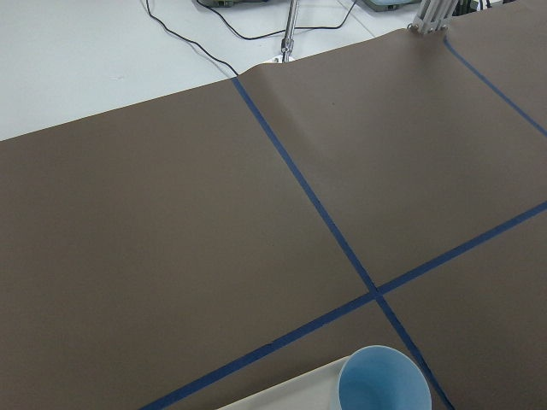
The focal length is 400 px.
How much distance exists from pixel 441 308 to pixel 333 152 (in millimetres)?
248

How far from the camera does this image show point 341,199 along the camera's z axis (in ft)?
1.717

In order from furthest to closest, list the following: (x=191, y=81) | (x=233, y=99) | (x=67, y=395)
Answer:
1. (x=191, y=81)
2. (x=233, y=99)
3. (x=67, y=395)

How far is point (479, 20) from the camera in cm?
78.1

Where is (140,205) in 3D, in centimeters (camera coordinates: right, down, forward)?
(-16.6, -0.2, 49.5)

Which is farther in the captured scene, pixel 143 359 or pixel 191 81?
pixel 191 81

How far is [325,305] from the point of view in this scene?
443mm

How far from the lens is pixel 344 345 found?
42.1 centimetres

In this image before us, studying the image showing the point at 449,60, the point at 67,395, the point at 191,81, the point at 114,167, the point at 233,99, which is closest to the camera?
the point at 67,395

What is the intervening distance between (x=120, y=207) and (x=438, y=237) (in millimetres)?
400

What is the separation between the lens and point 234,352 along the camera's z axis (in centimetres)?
40.9

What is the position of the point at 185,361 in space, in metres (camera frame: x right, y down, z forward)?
(-0.090, 0.156, 0.401)

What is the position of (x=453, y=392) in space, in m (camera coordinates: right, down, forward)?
(0.183, 0.189, 0.403)

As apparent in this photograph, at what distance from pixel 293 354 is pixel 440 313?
174mm

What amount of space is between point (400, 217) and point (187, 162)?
290 millimetres

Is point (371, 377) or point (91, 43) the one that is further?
point (91, 43)

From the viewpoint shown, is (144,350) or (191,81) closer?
(144,350)

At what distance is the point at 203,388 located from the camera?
1.275ft

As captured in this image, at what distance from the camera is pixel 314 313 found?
43.7 cm

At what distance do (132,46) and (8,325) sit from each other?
61.6 cm

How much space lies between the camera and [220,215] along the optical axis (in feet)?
1.628

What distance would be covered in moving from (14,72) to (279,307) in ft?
2.281

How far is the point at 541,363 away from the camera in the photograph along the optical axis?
1.396ft
